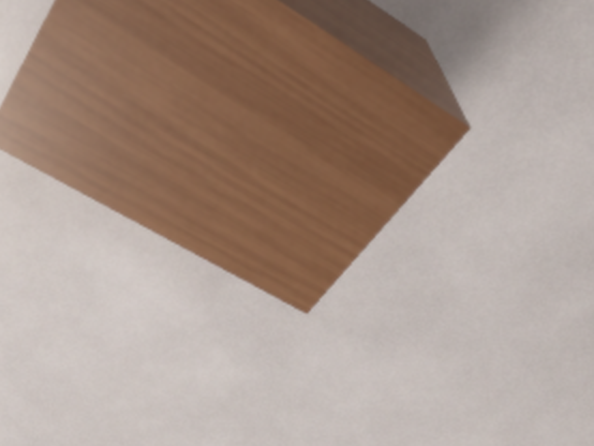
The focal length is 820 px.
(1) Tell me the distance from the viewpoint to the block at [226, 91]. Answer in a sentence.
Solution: The camera is separated from the block at [226, 91] by 13.9 centimetres.
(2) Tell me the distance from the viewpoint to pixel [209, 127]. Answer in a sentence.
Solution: The camera is separated from pixel [209, 127] by 14.2 centimetres.
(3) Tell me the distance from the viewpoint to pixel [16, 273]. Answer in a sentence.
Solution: The camera is separated from pixel [16, 273] by 21.0 centimetres.
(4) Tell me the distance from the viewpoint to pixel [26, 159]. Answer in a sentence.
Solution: The camera is separated from pixel [26, 159] by 14.4 centimetres.
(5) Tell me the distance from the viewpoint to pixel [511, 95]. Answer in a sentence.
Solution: The camera is separated from pixel [511, 95] by 19.1 centimetres.
